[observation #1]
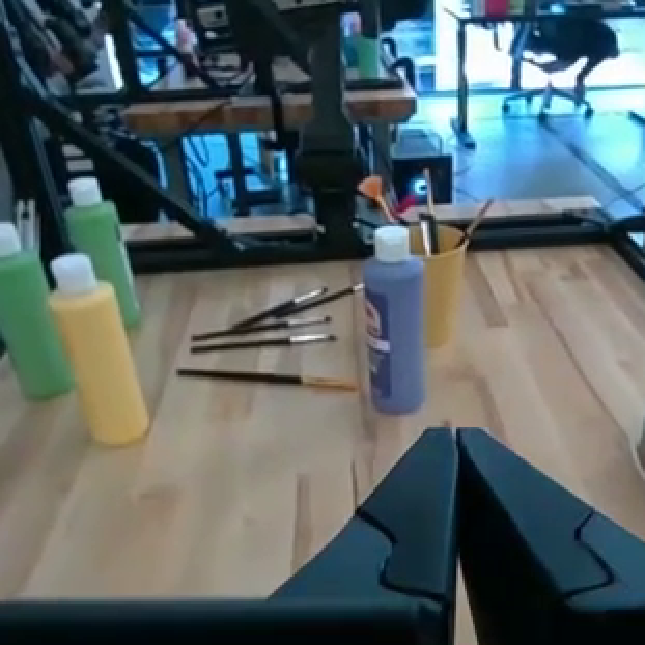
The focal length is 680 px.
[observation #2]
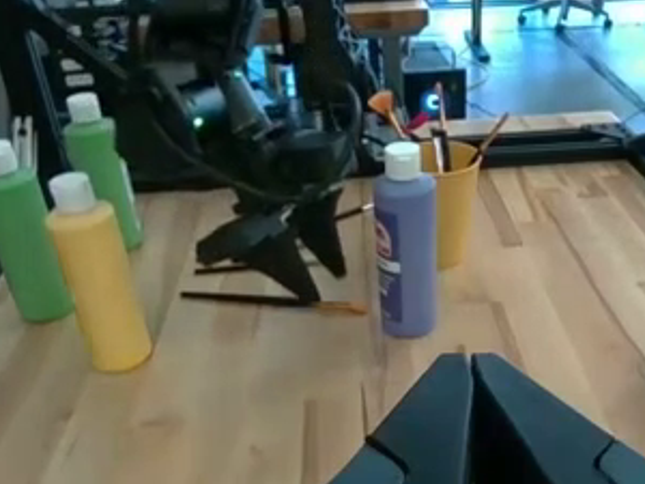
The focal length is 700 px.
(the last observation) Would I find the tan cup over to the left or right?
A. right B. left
A
